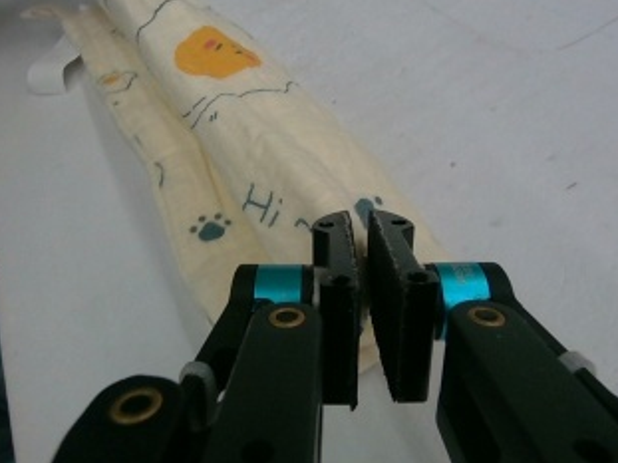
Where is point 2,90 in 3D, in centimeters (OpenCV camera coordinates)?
(-20.4, -9.4, 28.8)

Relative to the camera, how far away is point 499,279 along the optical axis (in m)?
0.080

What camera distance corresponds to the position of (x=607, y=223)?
150 mm

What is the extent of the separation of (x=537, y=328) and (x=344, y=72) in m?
0.179

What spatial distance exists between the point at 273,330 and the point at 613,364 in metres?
0.117

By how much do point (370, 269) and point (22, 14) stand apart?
1.199 feet

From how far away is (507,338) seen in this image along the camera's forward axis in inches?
2.48

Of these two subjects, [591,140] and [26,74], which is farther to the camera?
[26,74]

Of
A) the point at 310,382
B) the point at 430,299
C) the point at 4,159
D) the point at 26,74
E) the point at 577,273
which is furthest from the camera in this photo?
the point at 26,74

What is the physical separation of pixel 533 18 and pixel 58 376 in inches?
10.57

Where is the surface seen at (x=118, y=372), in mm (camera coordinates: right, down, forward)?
(-71, 53, 161)

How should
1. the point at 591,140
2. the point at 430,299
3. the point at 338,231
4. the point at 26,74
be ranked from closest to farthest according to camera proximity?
1. the point at 430,299
2. the point at 338,231
3. the point at 591,140
4. the point at 26,74

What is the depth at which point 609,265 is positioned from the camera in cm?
14.3

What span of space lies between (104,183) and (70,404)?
0.348ft

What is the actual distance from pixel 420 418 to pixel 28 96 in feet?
0.972

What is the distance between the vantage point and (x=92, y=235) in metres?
0.200

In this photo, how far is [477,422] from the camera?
61mm

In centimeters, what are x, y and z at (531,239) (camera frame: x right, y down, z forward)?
(8.0, 0.3, 15.3)

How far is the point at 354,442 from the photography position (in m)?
0.131

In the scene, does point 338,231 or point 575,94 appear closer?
point 338,231

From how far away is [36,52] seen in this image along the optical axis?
305 mm

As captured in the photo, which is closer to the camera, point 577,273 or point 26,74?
point 577,273

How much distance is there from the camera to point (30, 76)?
27.8 centimetres
